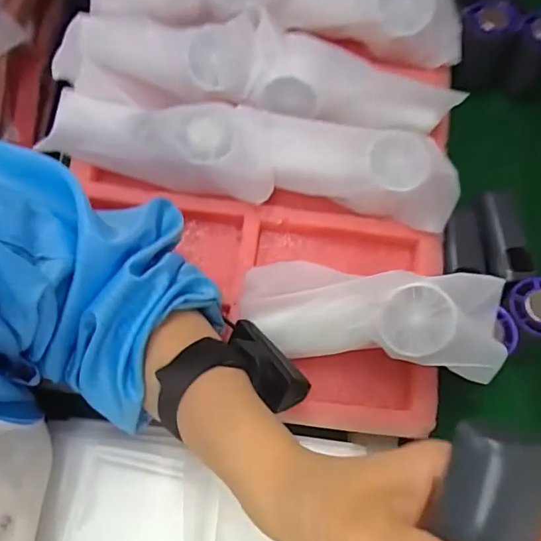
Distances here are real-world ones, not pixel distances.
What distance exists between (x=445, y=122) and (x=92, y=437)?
0.405m

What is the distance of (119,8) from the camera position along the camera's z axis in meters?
0.456

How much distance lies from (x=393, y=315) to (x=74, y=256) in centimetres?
21.7

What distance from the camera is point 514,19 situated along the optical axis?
0.503m

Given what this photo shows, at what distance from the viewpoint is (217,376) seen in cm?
28.8

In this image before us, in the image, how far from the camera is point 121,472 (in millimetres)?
350

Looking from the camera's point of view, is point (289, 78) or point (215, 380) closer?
point (215, 380)

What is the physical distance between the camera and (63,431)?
0.366 meters

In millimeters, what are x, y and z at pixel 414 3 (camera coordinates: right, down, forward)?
(131, -243, 477)

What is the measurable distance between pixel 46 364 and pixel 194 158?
0.642 ft

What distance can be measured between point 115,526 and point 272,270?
0.727ft

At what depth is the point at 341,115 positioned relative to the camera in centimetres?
44.2

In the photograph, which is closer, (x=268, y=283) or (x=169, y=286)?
(x=169, y=286)

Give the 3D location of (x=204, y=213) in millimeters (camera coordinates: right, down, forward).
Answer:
(-58, -49, 433)

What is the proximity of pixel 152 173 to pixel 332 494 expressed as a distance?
0.312m

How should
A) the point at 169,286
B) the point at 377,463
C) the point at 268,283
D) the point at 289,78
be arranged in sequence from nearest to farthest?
the point at 377,463 → the point at 169,286 → the point at 268,283 → the point at 289,78

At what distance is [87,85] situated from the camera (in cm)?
42.6

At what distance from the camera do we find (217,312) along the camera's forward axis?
1.152 feet

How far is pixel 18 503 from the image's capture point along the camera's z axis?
27.6 cm

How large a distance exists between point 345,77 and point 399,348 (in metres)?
0.228

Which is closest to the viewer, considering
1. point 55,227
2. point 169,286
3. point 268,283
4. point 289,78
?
point 55,227

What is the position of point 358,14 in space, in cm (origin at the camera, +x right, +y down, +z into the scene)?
(8.0, -23.1, 47.1)

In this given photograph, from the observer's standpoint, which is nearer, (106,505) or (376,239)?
(106,505)
